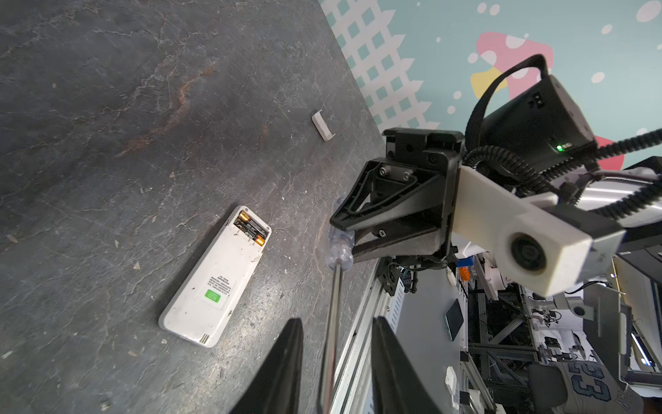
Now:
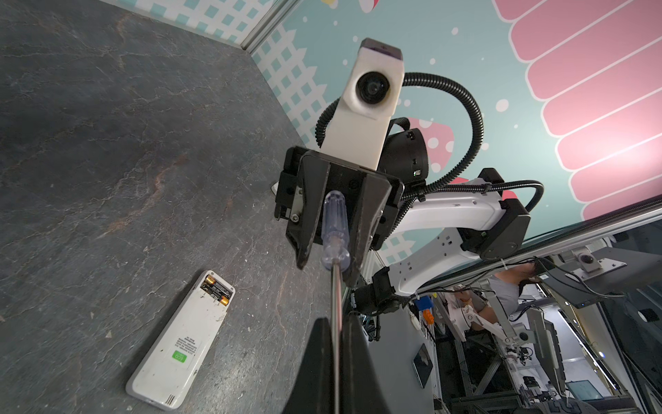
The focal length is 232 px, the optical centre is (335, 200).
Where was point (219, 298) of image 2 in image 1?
[254, 237]
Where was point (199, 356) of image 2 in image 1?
[234, 297]
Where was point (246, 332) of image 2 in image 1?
[282, 274]
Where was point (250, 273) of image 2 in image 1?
[287, 212]
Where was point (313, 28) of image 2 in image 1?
out of view
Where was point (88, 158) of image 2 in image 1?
[96, 54]
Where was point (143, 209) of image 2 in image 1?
[166, 127]
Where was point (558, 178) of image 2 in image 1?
out of view
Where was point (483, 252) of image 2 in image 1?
moved
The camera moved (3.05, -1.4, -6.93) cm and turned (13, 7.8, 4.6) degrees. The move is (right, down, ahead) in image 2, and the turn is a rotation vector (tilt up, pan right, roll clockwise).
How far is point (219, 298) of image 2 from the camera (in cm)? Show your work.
In image 1: (254, 237)
Lens distortion: small
Corrected for the turn = (254, 237) rotated by (-13, -7.8, -4.6) degrees = (215, 307)
Disparity in y = 307 - 298 = 9 px, too small to triangulate
Depth ≈ 32.0 cm
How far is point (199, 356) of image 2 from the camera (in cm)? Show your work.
In image 1: (234, 297)
Lens distortion: small, but non-square pixels can throw off triangulation
Depth ≈ 27.1 cm
